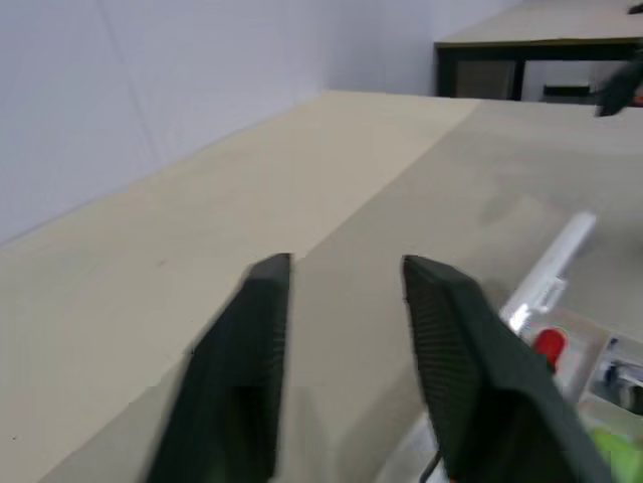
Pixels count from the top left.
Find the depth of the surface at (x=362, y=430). 9.2 inches.
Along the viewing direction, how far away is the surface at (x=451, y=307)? Around 2.9 inches.
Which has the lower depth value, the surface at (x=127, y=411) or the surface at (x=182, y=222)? That would be the surface at (x=127, y=411).
